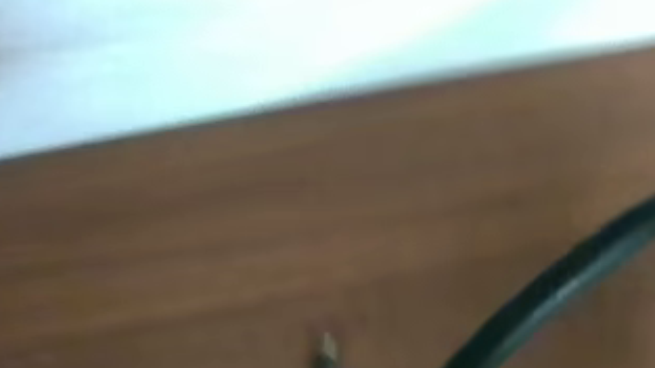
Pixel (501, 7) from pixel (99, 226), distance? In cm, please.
about 34.1 cm
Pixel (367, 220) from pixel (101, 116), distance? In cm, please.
about 21.8 cm
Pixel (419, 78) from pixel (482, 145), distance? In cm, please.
about 7.7 cm
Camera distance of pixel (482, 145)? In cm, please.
about 51.4 cm
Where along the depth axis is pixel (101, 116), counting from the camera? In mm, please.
about 540 mm
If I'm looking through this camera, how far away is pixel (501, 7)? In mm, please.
about 480 mm
